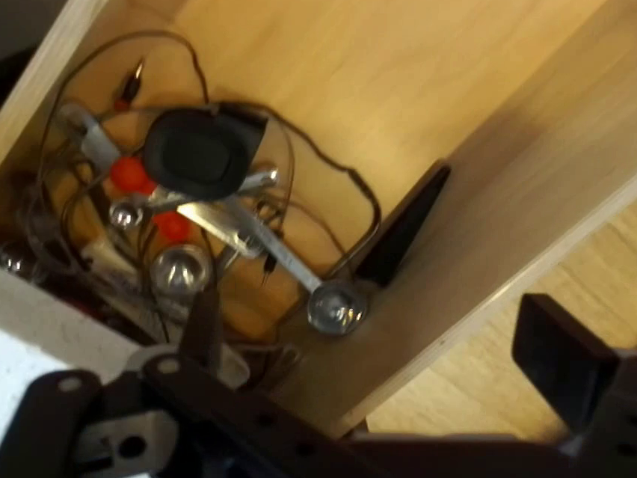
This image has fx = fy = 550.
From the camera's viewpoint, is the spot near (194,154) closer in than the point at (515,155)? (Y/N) Y
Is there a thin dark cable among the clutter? Yes, there is.
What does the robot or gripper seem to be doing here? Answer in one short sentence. It seems to be reaching into a cluttered drawer, perhaps to pick something up or put something in.
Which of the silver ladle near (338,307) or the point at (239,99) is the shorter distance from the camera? The point at (239,99), by the look of it.
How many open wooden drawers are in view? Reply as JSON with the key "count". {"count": 1}
